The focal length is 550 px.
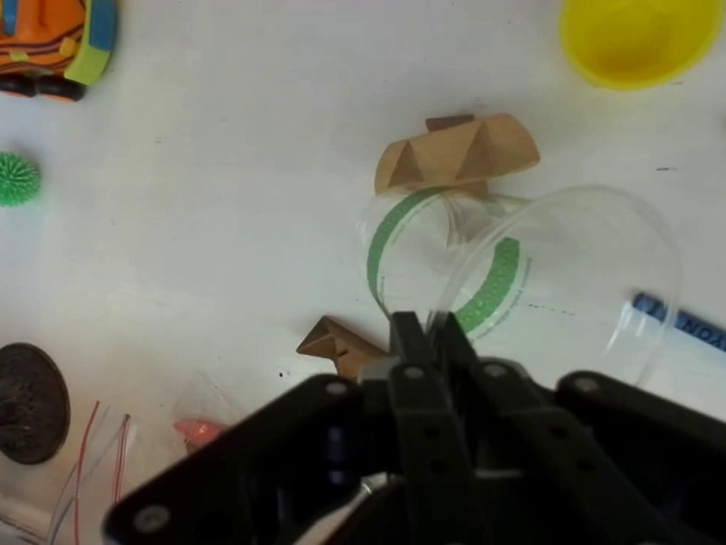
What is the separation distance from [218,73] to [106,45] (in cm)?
8.5

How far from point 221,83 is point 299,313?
0.15 meters

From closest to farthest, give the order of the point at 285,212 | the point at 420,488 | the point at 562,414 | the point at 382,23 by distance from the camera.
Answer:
1. the point at 420,488
2. the point at 562,414
3. the point at 382,23
4. the point at 285,212

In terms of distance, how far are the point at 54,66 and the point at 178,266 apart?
0.15 meters

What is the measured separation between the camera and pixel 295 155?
1.059 ft

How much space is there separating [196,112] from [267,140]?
0.06 m

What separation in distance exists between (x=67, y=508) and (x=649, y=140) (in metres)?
0.45

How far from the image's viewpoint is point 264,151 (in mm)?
330

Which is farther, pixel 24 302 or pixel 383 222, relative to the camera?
pixel 24 302

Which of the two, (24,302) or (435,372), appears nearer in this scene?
(435,372)

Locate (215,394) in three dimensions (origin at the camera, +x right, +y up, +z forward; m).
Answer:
(-0.095, -0.079, 0.351)

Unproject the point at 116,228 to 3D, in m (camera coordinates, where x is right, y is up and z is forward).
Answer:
(-0.172, 0.030, 0.375)

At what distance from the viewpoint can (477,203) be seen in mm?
268

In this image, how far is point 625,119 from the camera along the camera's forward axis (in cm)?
26.4

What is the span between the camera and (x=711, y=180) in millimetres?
254

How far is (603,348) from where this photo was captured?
0.891ft

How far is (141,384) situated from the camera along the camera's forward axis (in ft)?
1.23

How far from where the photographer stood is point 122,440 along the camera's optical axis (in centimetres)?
38.4

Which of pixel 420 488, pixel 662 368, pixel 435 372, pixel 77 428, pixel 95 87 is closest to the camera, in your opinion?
pixel 420 488

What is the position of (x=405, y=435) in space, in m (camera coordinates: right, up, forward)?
(0.007, -0.029, 0.098)

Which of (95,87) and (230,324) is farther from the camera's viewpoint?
(95,87)

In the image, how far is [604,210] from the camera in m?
0.26

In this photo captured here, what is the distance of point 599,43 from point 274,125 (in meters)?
0.17
